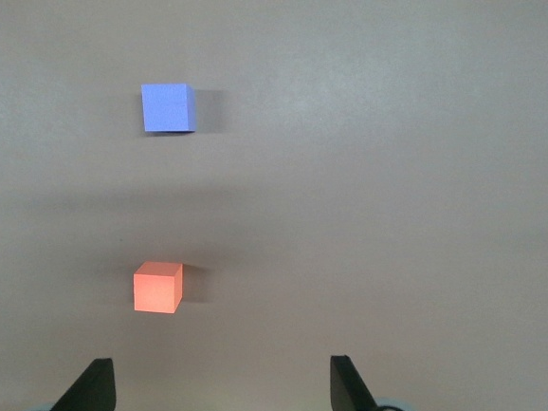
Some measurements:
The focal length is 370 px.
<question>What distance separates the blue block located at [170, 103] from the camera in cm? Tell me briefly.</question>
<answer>From the lens, the blue block located at [170, 103] is about 48.4 cm away.</answer>
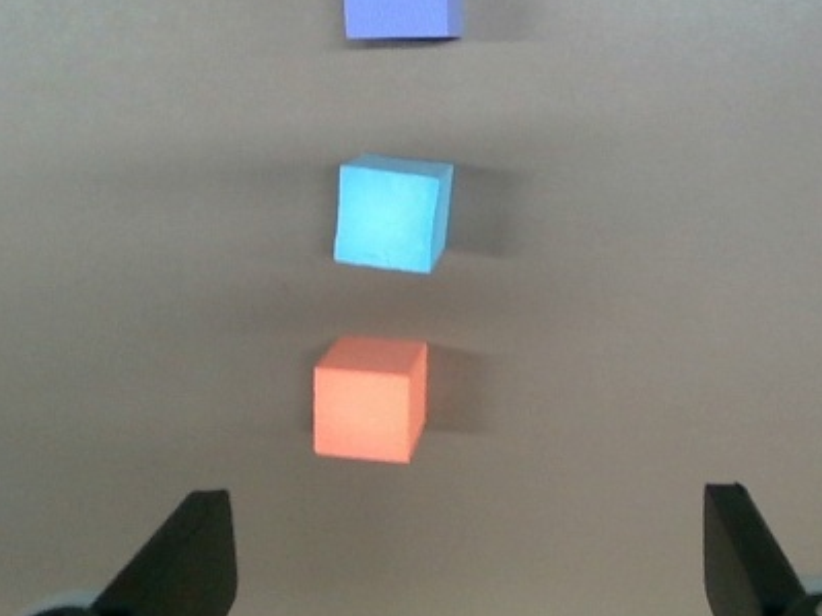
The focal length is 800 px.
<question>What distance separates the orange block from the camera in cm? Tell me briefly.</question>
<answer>From the lens, the orange block is about 50.7 cm away.</answer>
